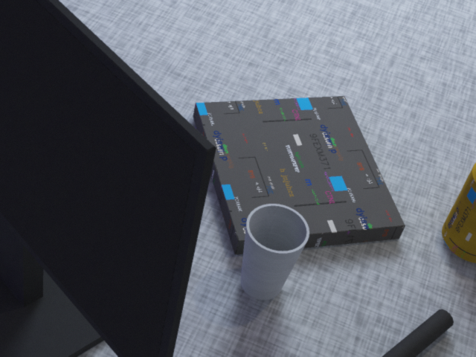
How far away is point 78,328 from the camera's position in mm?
994

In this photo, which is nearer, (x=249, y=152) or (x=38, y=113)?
(x=38, y=113)

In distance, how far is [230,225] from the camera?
1.123 m

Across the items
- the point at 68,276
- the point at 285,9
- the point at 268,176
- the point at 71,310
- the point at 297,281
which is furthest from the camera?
the point at 285,9

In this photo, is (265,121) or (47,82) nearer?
(47,82)

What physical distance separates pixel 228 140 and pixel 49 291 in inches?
12.99

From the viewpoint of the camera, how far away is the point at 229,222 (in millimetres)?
1125

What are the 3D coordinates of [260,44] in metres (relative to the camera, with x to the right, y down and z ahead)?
(0.036, -0.210, 1.409)

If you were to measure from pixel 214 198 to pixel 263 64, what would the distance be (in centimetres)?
29.4

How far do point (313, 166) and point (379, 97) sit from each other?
0.230 meters

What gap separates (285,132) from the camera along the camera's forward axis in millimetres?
1239

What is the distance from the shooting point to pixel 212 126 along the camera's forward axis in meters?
1.222

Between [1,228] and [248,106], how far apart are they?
1.434ft

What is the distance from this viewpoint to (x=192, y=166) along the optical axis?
0.588 metres

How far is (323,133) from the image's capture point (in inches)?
49.19

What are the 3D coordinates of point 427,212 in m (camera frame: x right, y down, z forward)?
(0.256, 0.046, 1.218)

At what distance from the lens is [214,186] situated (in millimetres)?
1182
